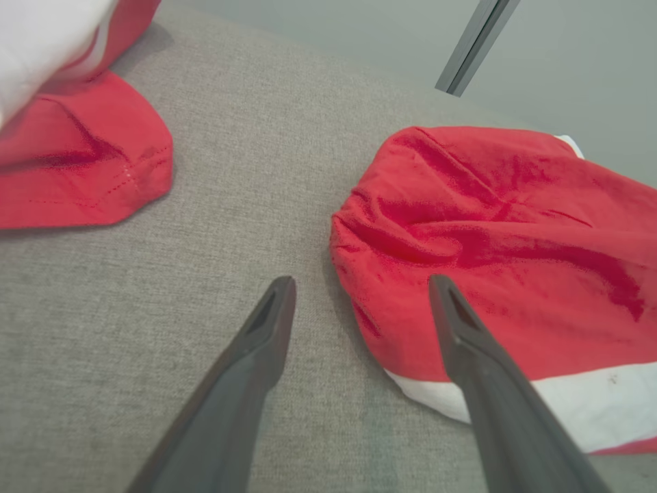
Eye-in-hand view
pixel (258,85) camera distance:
243 mm
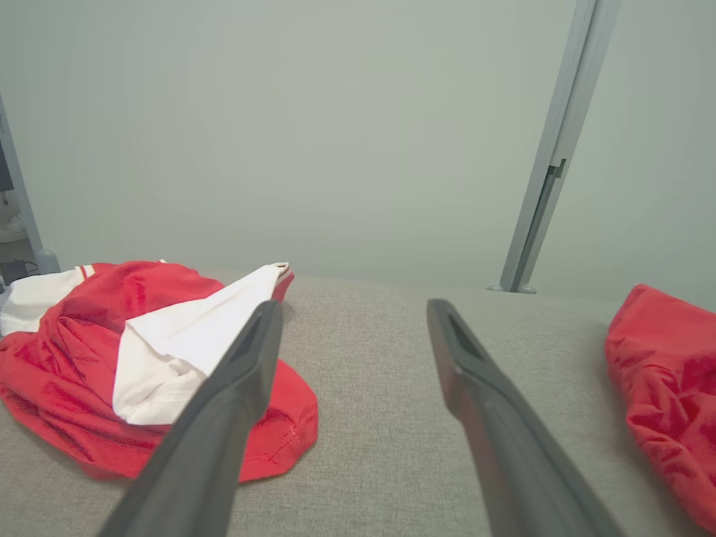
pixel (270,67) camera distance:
599 mm
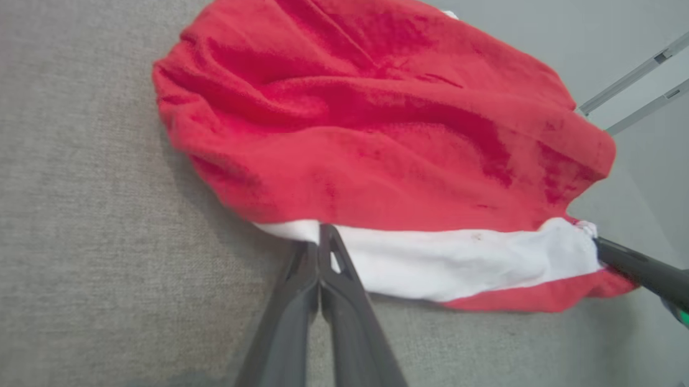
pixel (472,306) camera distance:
161 mm
